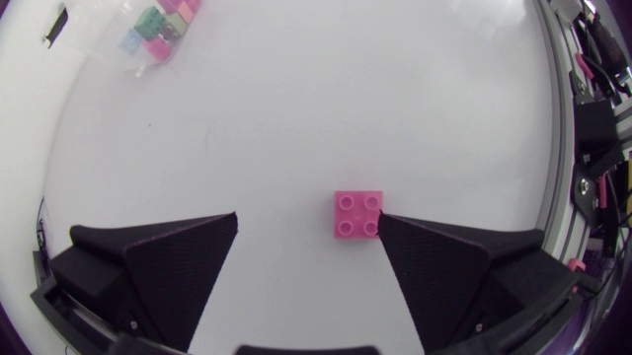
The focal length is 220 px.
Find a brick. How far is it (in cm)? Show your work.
Pixel: (357, 214)
Edge pixels: (357, 191), (357, 238)
Apparent size = 238 − 191 = 47 px
Real size ≈ 3.0 cm
Distance from the camera = focal length × real size ÷ apparent size = 220 × 3.0 ÷ 47 = 14.0 cm
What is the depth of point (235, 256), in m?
0.163
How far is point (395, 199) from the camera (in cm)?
15.1
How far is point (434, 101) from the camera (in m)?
0.159
